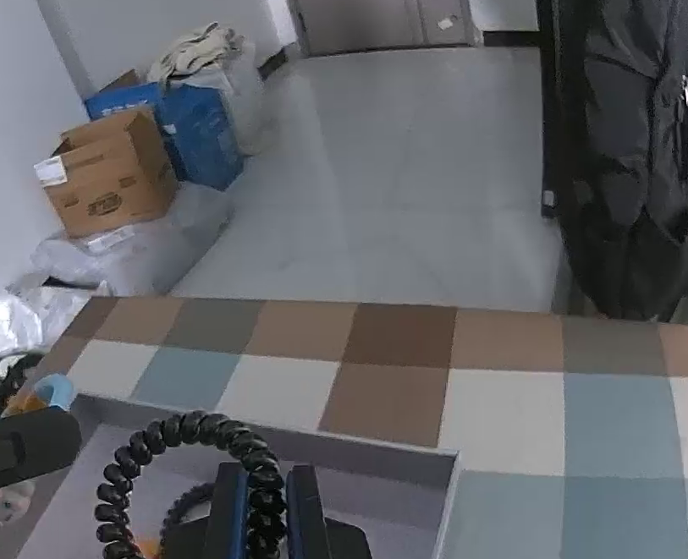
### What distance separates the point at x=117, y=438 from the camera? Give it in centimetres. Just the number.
23.8

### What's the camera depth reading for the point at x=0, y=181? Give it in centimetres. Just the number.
98.7

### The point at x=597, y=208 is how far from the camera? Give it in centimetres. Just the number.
42.9

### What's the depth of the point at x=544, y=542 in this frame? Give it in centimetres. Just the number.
19.2

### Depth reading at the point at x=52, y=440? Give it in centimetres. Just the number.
12.5

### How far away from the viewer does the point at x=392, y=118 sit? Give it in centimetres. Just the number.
164.7

